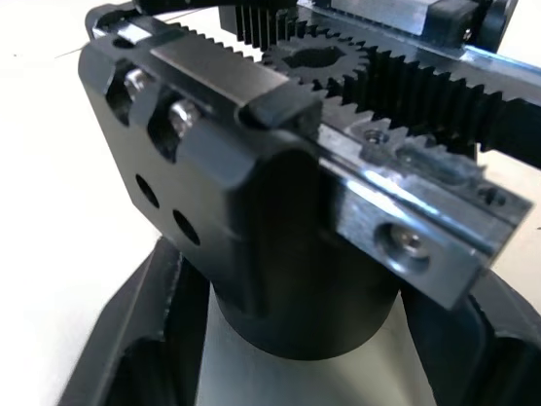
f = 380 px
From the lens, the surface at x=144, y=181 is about 6.4 centimeters away.
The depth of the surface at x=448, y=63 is 5.9 centimeters.
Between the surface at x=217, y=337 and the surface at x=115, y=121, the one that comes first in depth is the surface at x=115, y=121.
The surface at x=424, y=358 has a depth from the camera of 7.3 centimeters.
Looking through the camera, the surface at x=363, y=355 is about 8.7 centimeters away.
